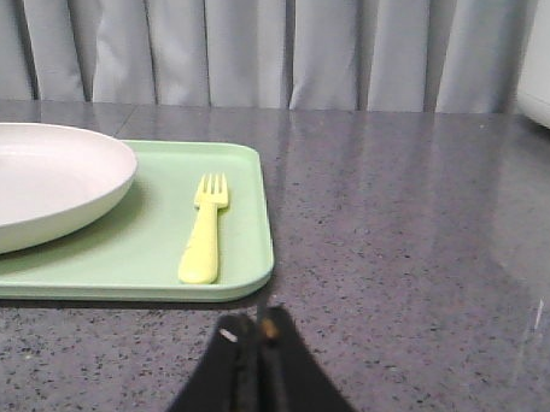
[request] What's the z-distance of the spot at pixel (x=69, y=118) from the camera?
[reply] Roughly 0.656 metres.
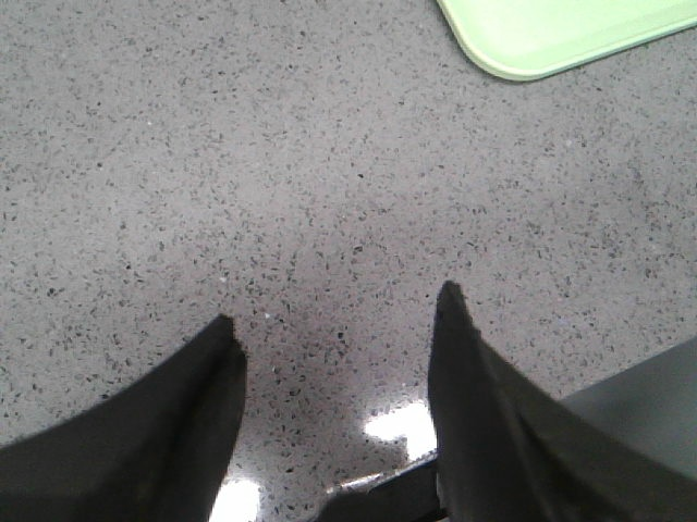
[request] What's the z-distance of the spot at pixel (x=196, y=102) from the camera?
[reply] Roughly 0.269 metres.
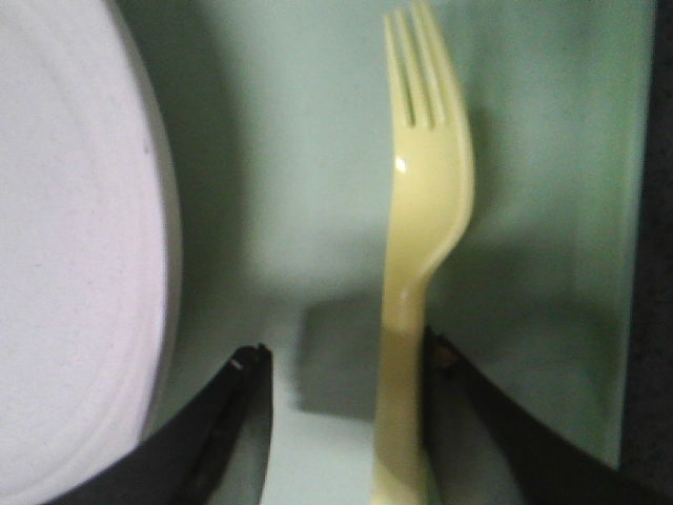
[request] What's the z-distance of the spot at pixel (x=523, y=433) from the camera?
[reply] Roughly 0.076 metres.
